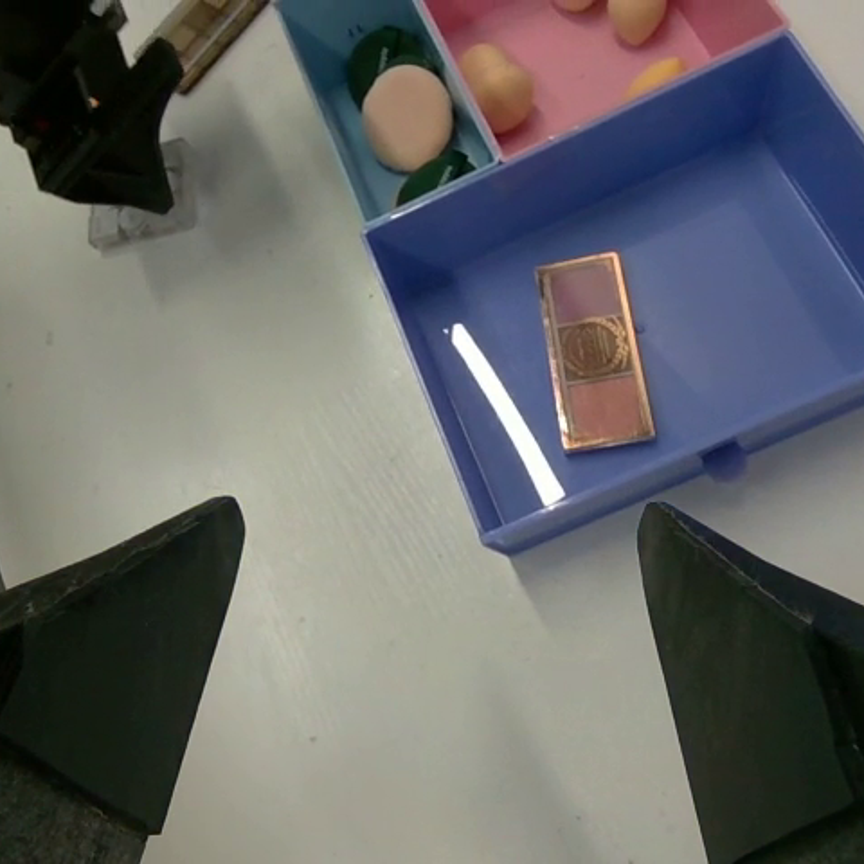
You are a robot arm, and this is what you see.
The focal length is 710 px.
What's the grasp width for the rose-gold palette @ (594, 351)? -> 4.5 cm
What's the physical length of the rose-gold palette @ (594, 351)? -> 10.5 cm
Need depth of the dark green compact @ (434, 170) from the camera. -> 40.1 cm
